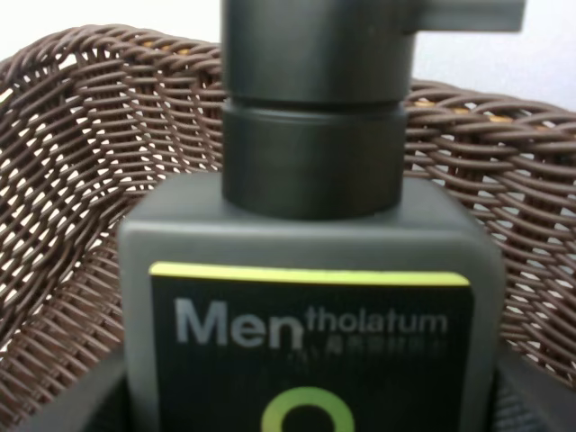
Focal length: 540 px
In the comparison between the point at (202,16) and the point at (361,298), the closer to the camera is the point at (361,298).
Between the point at (99,333) and the point at (493,379), the one more in the foreground is the point at (493,379).
The camera depth at the point at (473,65) is 376 mm.
When the point at (562,45) and the point at (67,406) are compared by distance to the camera, the closer is the point at (67,406).
Between the point at (562,45) and the point at (67,406), the distance is 377 mm.
